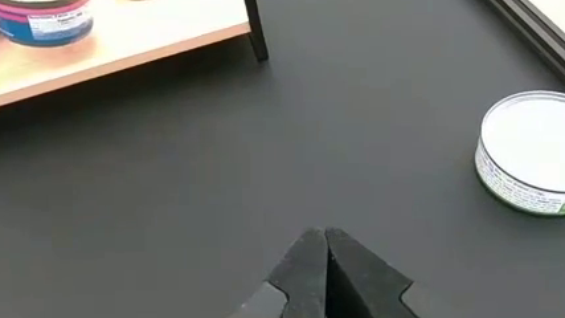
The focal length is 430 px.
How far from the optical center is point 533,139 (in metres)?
0.28

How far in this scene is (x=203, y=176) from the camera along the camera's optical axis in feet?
1.15

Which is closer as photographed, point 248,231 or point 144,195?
point 248,231

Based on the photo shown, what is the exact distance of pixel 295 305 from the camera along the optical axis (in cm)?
6.5

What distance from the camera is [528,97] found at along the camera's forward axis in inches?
11.78

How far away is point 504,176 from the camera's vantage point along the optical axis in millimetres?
273

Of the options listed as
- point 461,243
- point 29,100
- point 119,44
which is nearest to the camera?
point 461,243

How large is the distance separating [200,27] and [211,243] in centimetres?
20.3

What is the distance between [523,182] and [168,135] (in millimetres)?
281

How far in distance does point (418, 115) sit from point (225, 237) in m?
0.18

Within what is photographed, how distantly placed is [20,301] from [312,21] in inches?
14.31

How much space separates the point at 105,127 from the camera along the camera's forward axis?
40.7 cm

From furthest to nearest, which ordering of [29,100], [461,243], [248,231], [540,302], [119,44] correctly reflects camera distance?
[29,100] → [119,44] → [248,231] → [461,243] → [540,302]

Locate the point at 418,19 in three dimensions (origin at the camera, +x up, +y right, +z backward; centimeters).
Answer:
(13.9, 13.5, -42.8)

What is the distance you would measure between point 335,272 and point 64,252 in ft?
1.01

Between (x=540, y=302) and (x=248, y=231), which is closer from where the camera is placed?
(x=540, y=302)

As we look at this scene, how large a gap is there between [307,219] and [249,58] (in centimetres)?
19.7

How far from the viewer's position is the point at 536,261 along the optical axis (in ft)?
0.86

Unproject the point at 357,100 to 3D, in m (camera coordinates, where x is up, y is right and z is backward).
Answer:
(0.051, 0.065, -0.374)

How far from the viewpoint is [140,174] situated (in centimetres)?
36.4

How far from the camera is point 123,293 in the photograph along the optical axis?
298 mm

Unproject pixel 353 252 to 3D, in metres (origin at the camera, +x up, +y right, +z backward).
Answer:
(-0.019, 0.014, -0.087)

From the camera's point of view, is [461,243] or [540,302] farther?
[461,243]
